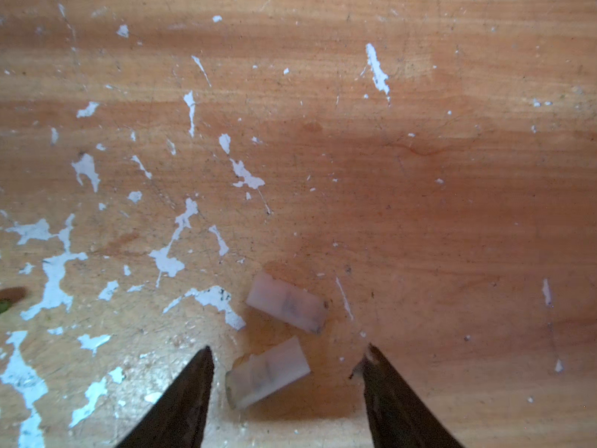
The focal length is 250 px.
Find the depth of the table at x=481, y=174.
~13.7cm
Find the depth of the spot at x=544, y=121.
~14.3cm
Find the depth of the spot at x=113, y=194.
~12.1cm
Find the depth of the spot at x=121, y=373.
~11.5cm
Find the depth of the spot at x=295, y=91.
~13.3cm
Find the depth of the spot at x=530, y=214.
~13.8cm
